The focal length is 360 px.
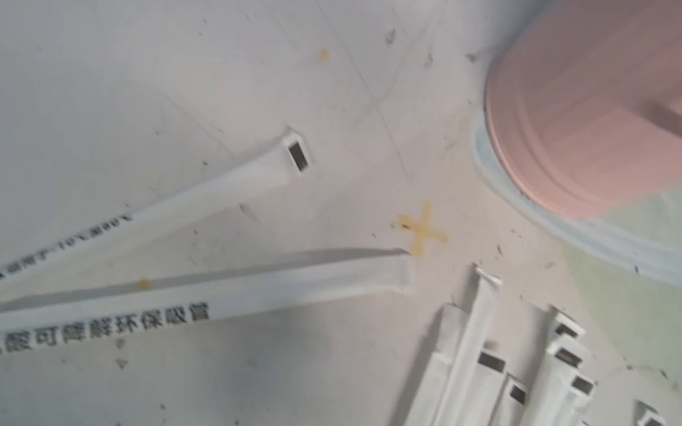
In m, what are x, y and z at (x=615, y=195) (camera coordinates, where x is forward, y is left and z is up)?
(0.149, -0.105, 0.005)

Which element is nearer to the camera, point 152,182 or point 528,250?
point 152,182

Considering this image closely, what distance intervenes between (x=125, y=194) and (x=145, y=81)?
42 mm

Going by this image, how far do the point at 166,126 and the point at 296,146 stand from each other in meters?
0.050

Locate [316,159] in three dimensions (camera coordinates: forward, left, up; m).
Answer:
(0.156, 0.011, 0.020)

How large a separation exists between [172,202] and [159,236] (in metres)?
0.013

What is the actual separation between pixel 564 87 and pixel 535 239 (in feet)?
0.205

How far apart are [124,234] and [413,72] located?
0.140m

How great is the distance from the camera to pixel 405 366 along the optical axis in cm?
14.4

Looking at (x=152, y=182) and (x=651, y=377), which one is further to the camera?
(x=651, y=377)

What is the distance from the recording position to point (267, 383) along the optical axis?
0.417 ft

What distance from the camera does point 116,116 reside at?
13.7cm

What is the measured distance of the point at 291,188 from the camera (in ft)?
0.490

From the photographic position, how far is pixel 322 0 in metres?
0.177

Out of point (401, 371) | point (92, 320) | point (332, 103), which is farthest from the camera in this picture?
point (332, 103)

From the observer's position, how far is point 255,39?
0.162 meters

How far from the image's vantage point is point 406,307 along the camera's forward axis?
0.150 meters

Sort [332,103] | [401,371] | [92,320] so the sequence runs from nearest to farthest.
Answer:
1. [92,320]
2. [401,371]
3. [332,103]

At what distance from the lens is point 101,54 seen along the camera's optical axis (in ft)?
0.463

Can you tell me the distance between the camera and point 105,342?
0.116 metres

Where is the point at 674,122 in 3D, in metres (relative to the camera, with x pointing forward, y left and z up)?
(0.118, -0.098, 0.024)

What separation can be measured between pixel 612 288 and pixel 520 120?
92mm
